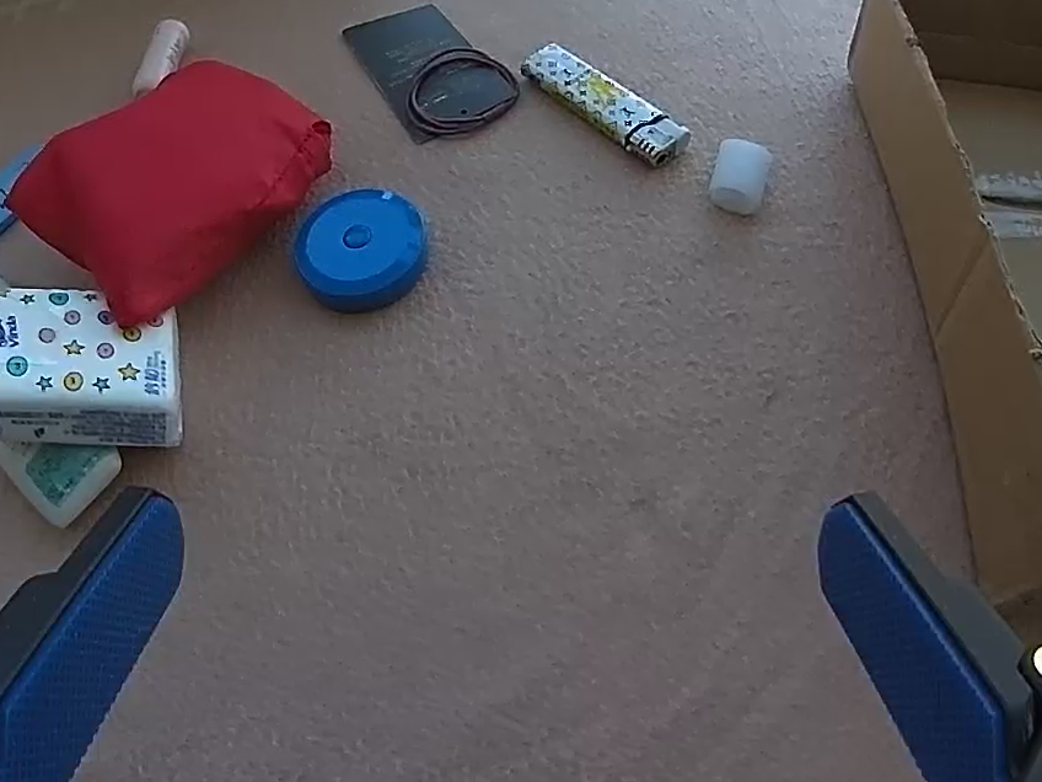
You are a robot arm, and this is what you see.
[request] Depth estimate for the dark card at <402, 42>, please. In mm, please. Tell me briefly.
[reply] The range from the camera to the dark card at <402, 42> is 358mm.
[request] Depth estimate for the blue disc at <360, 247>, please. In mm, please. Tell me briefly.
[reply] The range from the camera to the blue disc at <360, 247> is 272mm.
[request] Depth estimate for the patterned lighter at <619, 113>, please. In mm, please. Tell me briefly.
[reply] The range from the camera to the patterned lighter at <619, 113> is 304mm.
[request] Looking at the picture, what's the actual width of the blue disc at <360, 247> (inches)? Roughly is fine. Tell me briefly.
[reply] A grasp on the blue disc at <360, 247> requires a jaw opening of about 2in.
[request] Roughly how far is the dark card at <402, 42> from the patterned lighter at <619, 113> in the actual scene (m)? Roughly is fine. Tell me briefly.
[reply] Between the dark card at <402, 42> and the patterned lighter at <619, 113>, the distance is 0.12m.
